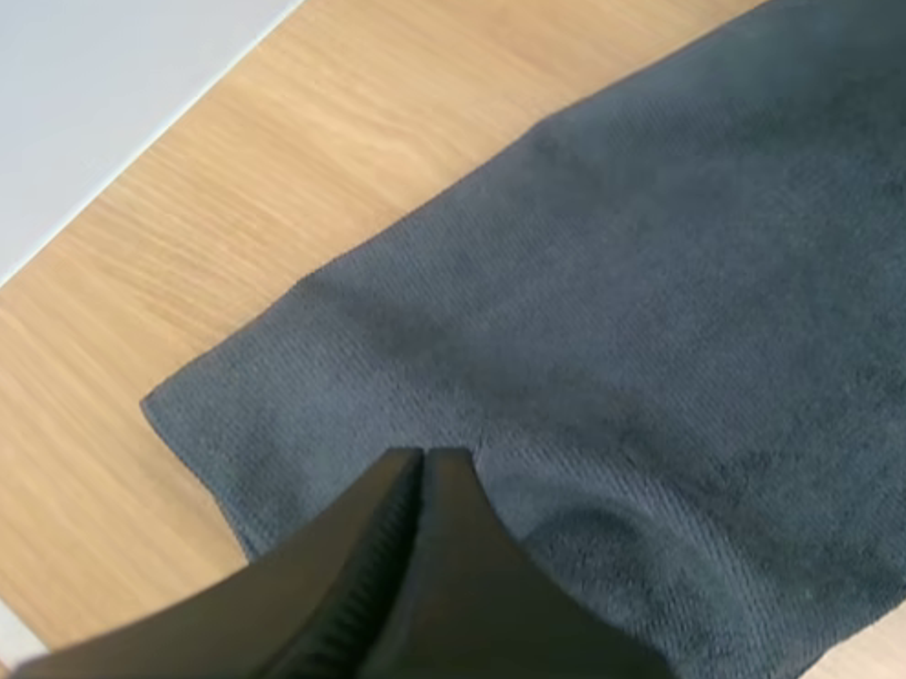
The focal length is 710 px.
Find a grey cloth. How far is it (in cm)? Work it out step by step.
Location: (740, 324)
Edges: (548, 119), (903, 597)
Span in the image = sqrt((903 - 548)^2 + (597 - 119)^2) = 595 px
True span: about 20.9 cm
Distance = focal length * true span / span in the image = 710 * 20.9 / 595 = 24.9 cm
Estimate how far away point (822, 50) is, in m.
0.285
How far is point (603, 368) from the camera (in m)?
0.249
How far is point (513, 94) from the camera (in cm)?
29.6
